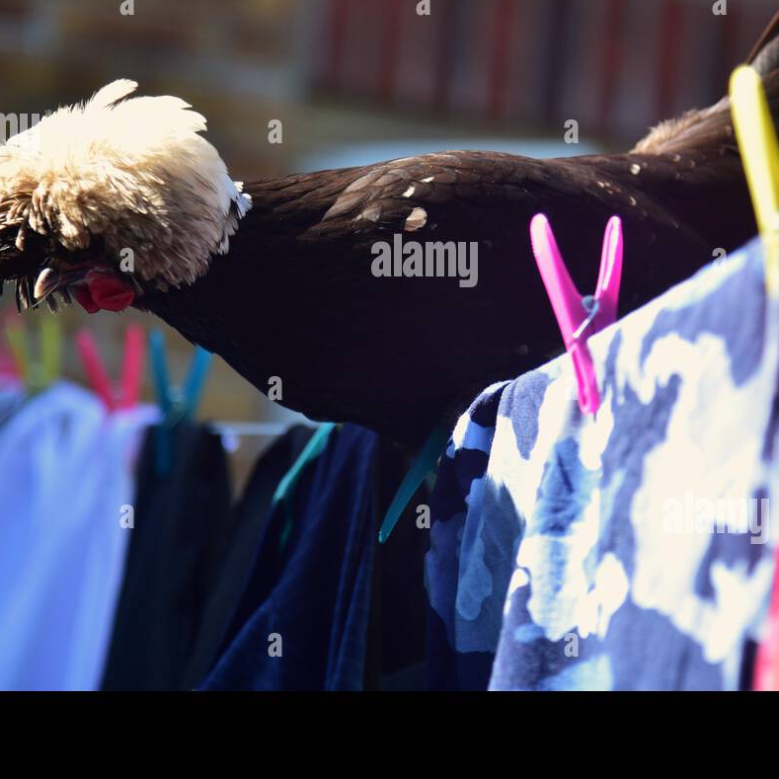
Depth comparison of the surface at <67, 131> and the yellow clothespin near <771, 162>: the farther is the surface at <67, 131>.
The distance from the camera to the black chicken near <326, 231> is 827 millimeters.
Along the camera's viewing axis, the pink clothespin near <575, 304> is 701 millimeters out.
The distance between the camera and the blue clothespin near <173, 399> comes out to 1052 millimeters.
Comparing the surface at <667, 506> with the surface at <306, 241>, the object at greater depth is the surface at <306, 241>.
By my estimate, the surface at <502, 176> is 832 millimeters from the camera.
